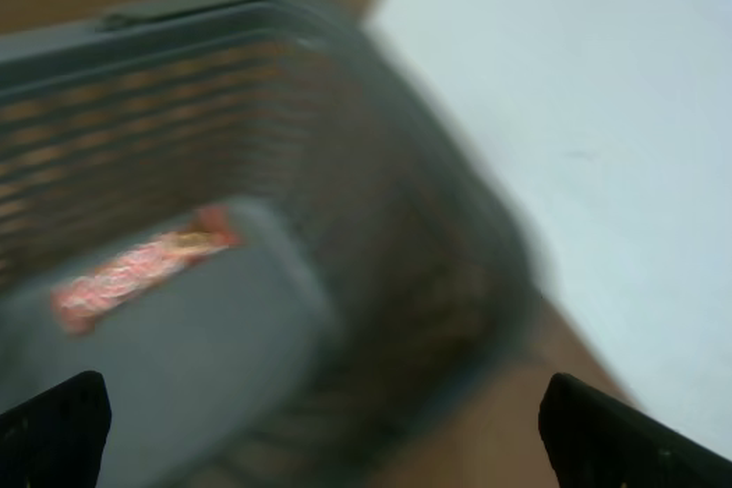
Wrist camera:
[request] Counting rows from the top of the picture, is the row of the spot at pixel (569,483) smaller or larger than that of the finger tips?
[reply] larger
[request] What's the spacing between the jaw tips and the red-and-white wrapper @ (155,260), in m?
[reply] about 0.397 m
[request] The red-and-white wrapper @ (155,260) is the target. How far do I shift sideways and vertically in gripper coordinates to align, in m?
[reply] left: 0.167 m; down: 0.149 m
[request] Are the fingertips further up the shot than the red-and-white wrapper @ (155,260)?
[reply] no
